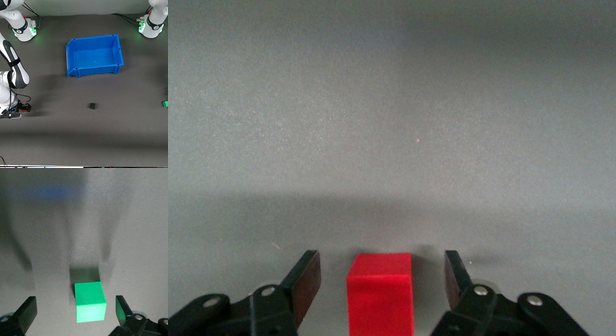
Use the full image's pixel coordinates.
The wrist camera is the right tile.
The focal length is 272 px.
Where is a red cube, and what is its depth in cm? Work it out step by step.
Pixel: (380, 293)
Edge pixels: (347, 295), (412, 293)
Size in pixels = √((412 - 347)² + (295 - 293)²) = 65 px
Actual size ≈ 3.5 cm
Distance from the camera = focal length · actual size / size in pixels = 272 · 3.5 / 65 = 14.6 cm
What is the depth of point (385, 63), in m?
0.18
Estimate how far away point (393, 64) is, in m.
0.18
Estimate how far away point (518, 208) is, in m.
0.18
